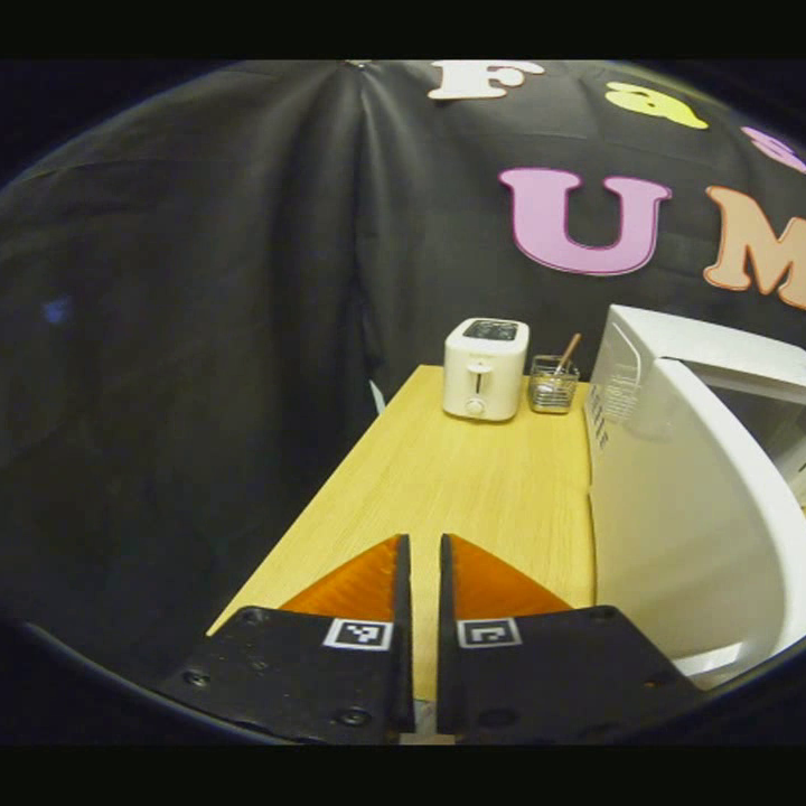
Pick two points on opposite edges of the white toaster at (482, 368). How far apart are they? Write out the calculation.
Physical size ≈ 12.7 cm
Opposite edges: (444, 364), (523, 373)
Size in pixels = √((523 − 444)² + (373 − 364)²) = 80 px
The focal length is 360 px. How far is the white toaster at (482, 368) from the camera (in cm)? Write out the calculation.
Distance = focal length × physical size ÷ size in pixels = 360 × 12.7 ÷ 80 = 57.1 cm
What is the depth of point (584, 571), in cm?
32.7
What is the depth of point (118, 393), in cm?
35.0
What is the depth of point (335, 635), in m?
0.064
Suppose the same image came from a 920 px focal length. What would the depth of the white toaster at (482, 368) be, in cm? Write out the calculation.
Distance = focal length × physical size ÷ size in pixels = 920 × 12.7 ÷ 80 = 146.1 cm
